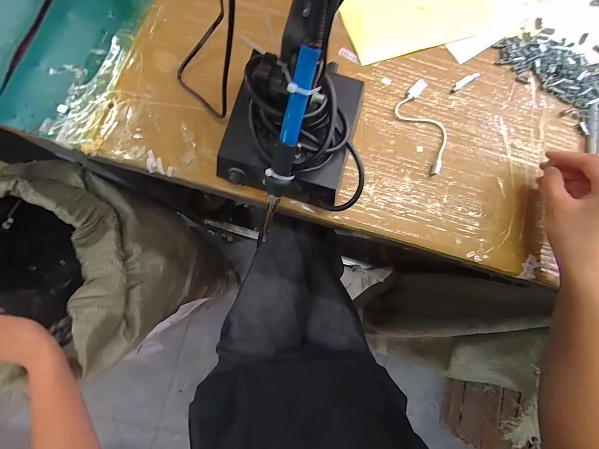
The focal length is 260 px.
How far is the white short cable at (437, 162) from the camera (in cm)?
31.8
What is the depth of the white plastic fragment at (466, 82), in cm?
33.8
